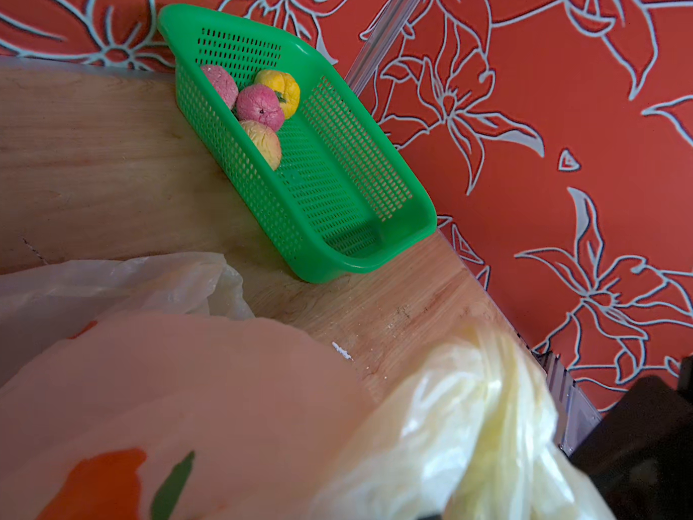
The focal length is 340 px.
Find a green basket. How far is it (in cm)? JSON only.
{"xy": [342, 207], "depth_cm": 54.4}
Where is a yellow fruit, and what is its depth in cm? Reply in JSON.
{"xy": [275, 79], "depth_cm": 51.1}
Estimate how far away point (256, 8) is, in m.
0.504
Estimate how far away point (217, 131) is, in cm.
38.9
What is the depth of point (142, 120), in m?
0.398
